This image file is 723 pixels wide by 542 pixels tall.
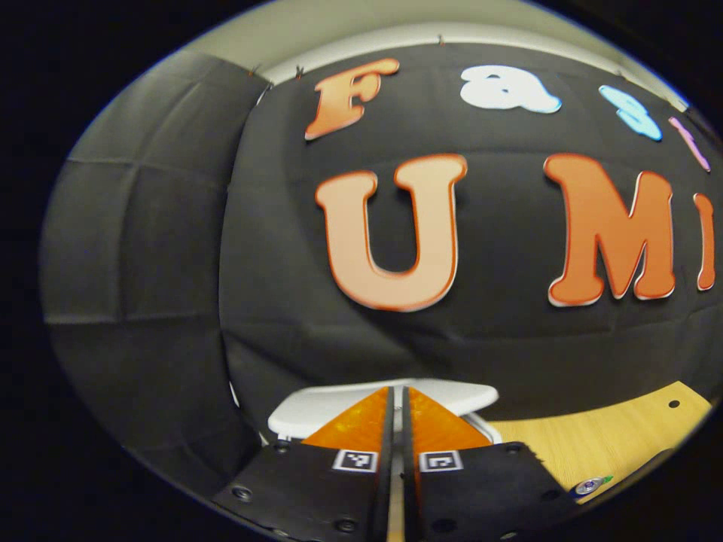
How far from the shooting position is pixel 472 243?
1.370ft

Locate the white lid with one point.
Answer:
(469,394)

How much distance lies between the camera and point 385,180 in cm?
49.7

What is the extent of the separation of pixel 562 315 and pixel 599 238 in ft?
0.65

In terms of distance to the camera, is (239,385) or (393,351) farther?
(239,385)

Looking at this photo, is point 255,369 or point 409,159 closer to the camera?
point 409,159

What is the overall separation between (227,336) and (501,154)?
2.992 ft

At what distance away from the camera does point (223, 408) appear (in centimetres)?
58.6

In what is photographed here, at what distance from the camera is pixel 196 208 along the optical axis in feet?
1.81

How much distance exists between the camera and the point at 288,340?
59.1cm

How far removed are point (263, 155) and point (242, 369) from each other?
2.498 ft

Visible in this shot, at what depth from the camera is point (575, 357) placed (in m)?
0.33

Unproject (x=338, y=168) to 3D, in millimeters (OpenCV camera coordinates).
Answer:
(-65, -290, 551)

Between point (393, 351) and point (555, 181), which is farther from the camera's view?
point (393, 351)

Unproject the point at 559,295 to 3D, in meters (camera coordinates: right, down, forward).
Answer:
(0.381, 0.054, 0.348)

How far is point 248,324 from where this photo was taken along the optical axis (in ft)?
2.04

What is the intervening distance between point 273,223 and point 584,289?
75.0cm

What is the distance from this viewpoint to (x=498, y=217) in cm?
39.2
